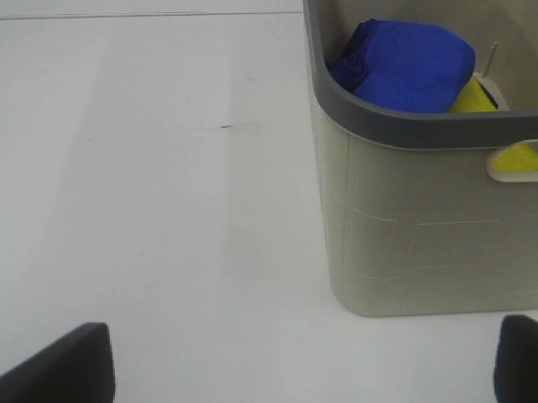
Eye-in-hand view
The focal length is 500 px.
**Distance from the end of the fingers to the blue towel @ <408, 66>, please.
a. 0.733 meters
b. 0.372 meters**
b. 0.372 meters

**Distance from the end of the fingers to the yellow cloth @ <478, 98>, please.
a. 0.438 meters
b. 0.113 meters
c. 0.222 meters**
a. 0.438 meters

